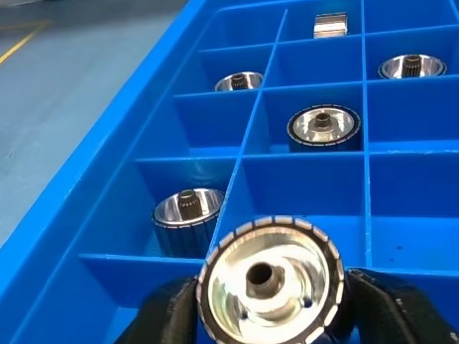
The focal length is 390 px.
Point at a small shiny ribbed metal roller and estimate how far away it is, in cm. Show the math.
Position in the image: (273, 297)
Edge pixels: (210, 255), (350, 332)
Size in the image = √((350 - 210)² + (332 - 255)²) = 160 px
Real size ≈ 4.2 cm
Depth = focal length × real size / size in the image = 390 × 4.2 / 160 = 10.2 cm
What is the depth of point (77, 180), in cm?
14.3
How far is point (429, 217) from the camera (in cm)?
15.9
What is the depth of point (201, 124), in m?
0.216
